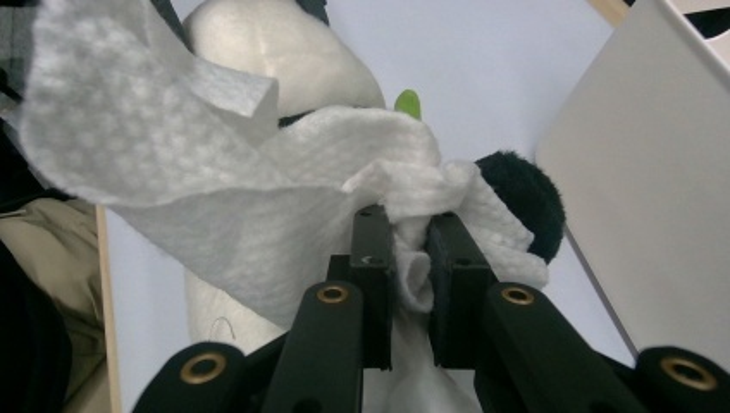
**What's the depth to point (126, 110) (inches)? Digits only.**
2.6

**Find the distance between point (699, 289) and the camera. (in inches) Digits only.**
7.3

**More than 1.5 in between the camera and point (209, 200)? Yes or no?**
yes

**checking depth order, point (627, 107) or point (276, 222) nearer the camera?**
point (276, 222)

**How long would a straight line from point (699, 289) to point (276, 222) be (inches)? Digits only.**
8.5

**How far is point (627, 107) located from point (403, 181) (inches)? Digits only.**
6.9

**How far does the camera sit from point (403, 181) (inches)? Digits only.**
3.9

**how far between point (209, 200) and point (126, 110)
(in inches) Digits only.**
0.9

